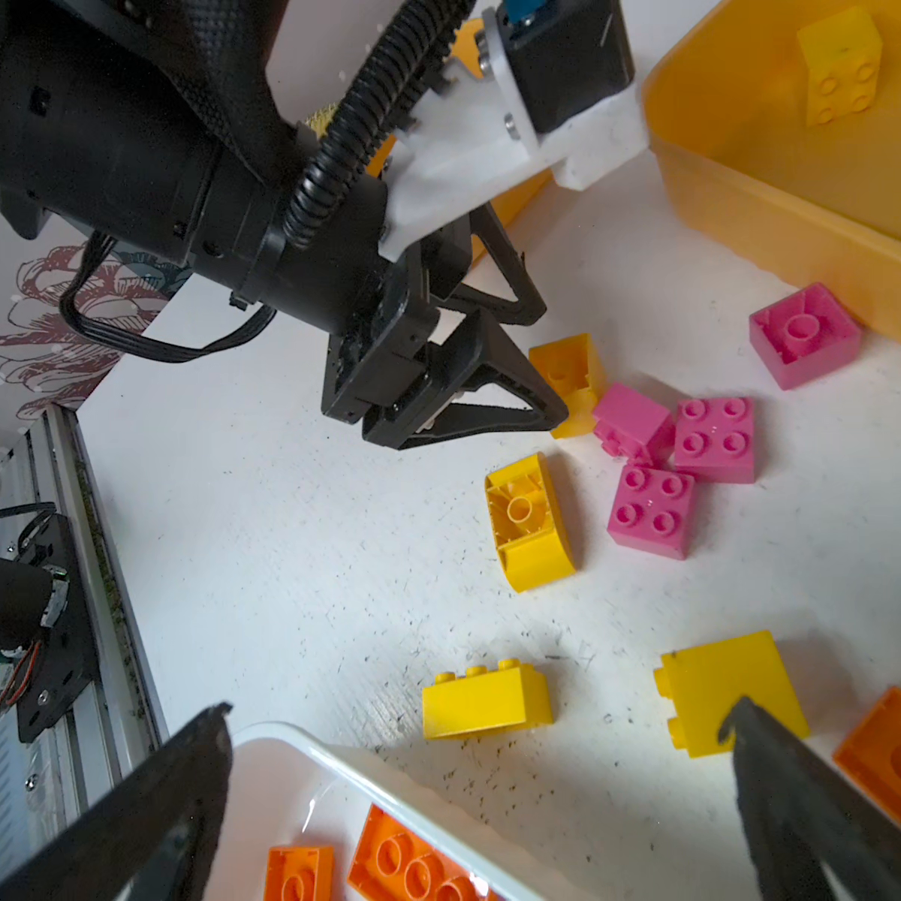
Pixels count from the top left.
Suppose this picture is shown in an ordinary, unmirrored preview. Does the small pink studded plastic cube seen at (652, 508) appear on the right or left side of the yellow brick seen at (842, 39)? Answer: left
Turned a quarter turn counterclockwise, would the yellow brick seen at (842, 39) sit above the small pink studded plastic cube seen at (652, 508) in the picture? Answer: yes
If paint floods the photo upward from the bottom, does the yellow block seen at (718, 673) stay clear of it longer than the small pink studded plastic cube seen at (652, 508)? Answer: no
